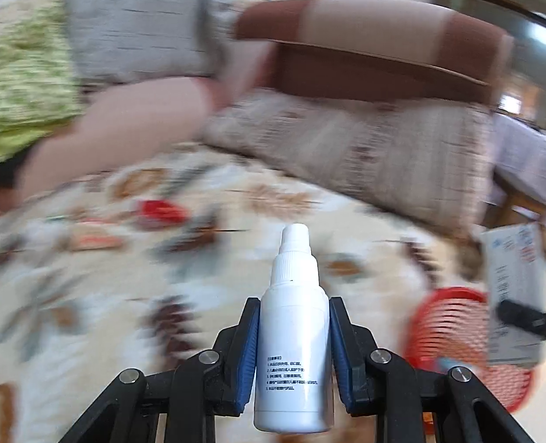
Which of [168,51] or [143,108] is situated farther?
[168,51]

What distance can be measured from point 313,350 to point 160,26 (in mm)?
932

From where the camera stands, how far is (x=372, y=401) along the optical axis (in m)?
0.06

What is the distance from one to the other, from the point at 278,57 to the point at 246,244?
76.7 cm

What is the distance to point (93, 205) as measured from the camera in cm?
43.2

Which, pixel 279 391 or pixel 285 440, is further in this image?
pixel 285 440

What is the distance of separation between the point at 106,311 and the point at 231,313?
0.15 meters

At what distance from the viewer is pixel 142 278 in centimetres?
30.9

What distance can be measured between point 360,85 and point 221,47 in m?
0.48

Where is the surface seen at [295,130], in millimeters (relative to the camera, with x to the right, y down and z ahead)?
(55, -234, 663)

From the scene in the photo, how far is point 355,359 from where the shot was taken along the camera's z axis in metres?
0.07

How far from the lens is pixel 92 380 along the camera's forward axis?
0.586 feet

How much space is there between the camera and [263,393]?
0.260ft

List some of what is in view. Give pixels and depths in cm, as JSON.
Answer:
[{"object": "red wrapper", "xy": [160, 210], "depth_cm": 39.6}, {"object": "leaf-patterned bedspread", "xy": [77, 294], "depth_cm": 26.5}, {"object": "white plastic spray bottle", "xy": [292, 338], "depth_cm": 8.9}]

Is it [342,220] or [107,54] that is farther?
[107,54]

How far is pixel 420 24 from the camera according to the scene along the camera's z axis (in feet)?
1.50

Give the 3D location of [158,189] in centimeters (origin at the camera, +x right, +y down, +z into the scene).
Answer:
(-23.0, -6.6, 50.5)

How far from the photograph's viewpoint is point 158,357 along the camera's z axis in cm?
21.8
